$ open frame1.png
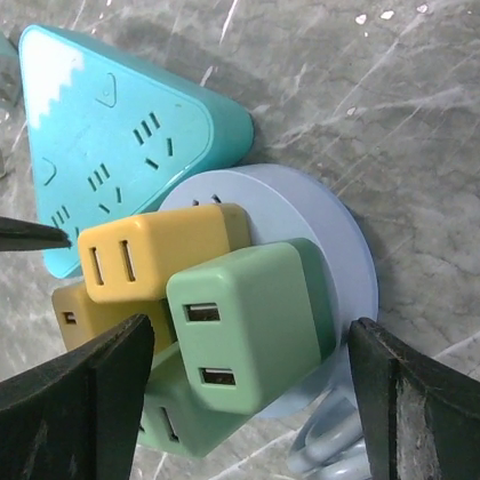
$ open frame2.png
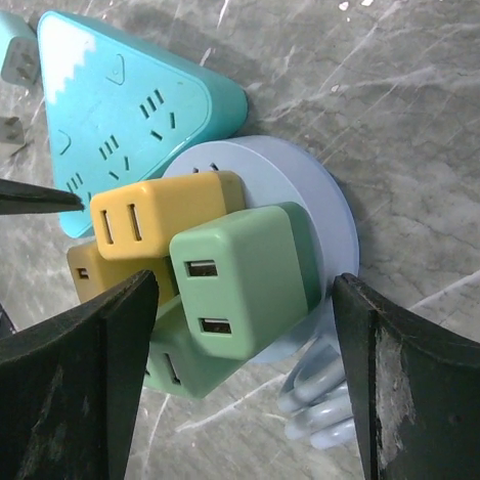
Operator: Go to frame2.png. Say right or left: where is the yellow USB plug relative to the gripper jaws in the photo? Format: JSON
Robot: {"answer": "left"}
